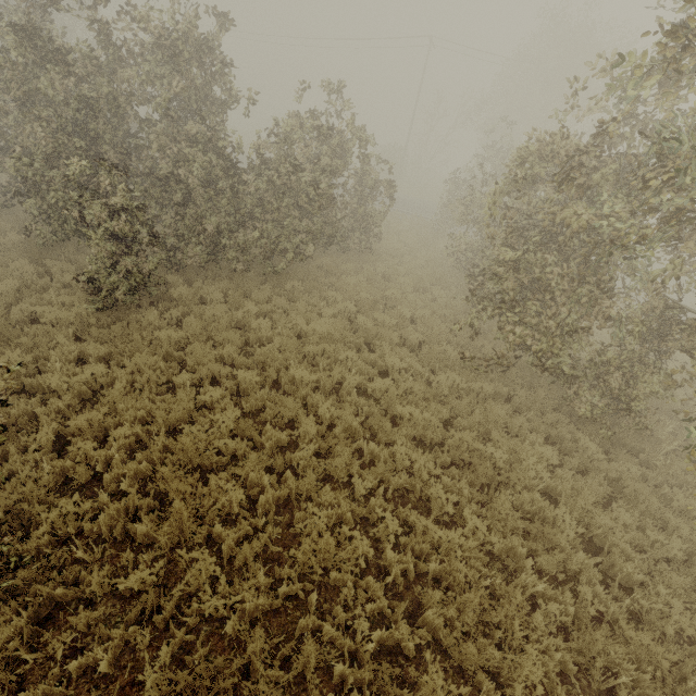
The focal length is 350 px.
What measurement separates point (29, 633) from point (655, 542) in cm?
874

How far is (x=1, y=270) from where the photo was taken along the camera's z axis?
884 centimetres

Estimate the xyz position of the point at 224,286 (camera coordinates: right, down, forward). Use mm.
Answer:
(-3710, -1847, 10461)

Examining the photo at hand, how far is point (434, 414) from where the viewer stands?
23.8ft

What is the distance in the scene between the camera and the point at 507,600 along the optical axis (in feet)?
15.0

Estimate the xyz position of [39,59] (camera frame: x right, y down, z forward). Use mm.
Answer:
(-7108, -6657, 8023)

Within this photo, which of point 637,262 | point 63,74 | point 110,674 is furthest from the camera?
point 63,74

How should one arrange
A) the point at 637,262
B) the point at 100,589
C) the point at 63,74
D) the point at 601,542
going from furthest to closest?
the point at 63,74 > the point at 637,262 > the point at 601,542 > the point at 100,589

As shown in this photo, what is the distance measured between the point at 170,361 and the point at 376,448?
16.1 feet

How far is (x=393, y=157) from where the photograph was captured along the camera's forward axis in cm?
3497

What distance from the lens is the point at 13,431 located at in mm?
5344

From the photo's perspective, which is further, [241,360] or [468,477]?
[241,360]

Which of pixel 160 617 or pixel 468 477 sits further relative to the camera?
pixel 468 477

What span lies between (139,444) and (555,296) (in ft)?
26.4

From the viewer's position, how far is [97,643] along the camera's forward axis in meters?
3.63

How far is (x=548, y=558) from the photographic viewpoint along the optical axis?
16.9 ft

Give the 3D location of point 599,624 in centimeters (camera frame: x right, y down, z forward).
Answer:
(343, 377, 475)

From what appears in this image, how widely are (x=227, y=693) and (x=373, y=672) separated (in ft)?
5.26

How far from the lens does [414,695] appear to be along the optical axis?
3.74 metres

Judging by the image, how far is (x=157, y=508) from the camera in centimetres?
503

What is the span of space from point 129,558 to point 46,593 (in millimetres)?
789

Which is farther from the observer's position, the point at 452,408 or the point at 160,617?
the point at 452,408
